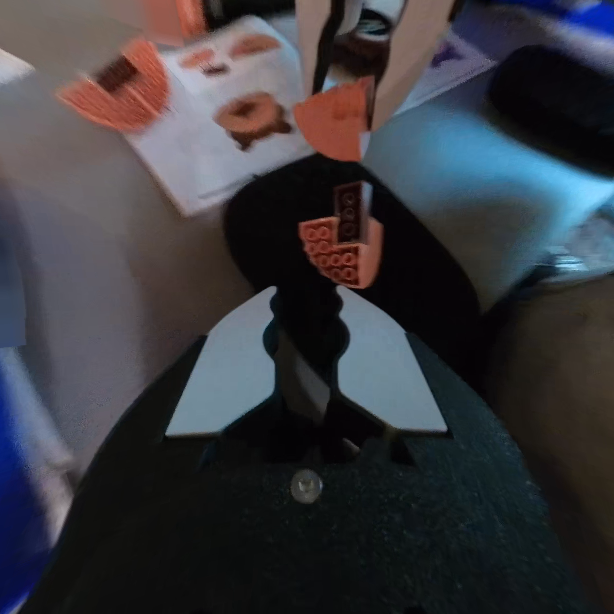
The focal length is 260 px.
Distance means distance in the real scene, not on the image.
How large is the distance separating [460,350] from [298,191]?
154 mm

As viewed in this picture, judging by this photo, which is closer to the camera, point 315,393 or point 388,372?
point 388,372

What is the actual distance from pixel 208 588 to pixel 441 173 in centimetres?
28.5

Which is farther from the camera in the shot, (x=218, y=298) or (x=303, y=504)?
(x=218, y=298)

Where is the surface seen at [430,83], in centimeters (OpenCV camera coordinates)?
(13.3, -24.0, 27.7)

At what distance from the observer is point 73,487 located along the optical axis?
0.125 m

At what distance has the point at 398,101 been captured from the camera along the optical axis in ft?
0.495

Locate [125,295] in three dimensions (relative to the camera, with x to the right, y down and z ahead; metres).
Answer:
(-0.114, -0.007, 0.161)

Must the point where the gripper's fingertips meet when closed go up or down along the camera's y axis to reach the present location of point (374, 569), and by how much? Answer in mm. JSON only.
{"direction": "down", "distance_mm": 49}

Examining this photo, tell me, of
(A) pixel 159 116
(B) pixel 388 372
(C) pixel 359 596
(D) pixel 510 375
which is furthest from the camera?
(A) pixel 159 116

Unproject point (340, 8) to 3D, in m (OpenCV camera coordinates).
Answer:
(0.018, -0.159, 0.137)

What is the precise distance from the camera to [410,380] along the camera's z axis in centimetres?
7.6

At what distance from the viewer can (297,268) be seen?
0.167 metres

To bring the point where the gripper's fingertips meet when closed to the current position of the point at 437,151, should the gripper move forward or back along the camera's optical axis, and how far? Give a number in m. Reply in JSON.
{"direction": "forward", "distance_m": 0.096}

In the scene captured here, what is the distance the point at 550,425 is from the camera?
14.9 centimetres

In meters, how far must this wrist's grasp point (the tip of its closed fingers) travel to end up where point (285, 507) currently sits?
0.107

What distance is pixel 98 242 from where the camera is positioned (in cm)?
17.1

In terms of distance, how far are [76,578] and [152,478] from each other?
0.051 feet

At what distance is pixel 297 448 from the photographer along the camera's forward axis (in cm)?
14.1

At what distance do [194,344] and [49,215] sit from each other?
0.174m

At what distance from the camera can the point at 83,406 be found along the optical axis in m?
0.137

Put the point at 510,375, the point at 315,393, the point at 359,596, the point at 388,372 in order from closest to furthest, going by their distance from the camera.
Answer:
the point at 359,596 → the point at 388,372 → the point at 315,393 → the point at 510,375

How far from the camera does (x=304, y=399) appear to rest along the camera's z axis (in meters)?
0.151

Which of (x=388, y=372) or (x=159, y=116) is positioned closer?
(x=388, y=372)

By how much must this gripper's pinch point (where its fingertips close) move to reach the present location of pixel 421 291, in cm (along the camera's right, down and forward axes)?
(7.5, -0.2, 2.6)

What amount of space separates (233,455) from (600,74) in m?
0.503

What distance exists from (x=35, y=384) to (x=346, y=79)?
1.156ft
